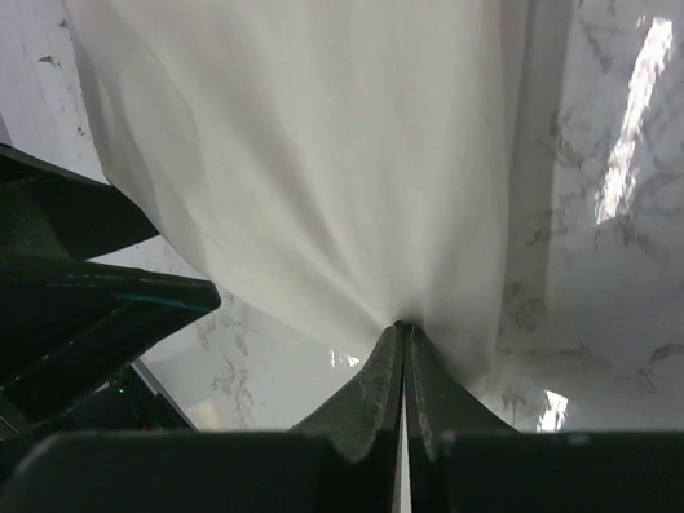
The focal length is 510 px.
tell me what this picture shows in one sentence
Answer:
dark gripper fingers are at a piece of white fabric lying on a shiny marble-look surface, with another dark gripper-like shape on the left.
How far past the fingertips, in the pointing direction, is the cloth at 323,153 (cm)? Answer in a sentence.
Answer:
Depth-wise, along the approach, the cloth at 323,153 lies in front of the fingers by 4 cm.
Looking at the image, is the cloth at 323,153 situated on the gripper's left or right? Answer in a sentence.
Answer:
Relative to the gripper, the cloth at 323,153 is on the left.
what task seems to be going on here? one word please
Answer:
folding
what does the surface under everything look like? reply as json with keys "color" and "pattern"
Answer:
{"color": "white", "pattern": "grey marble veining"}
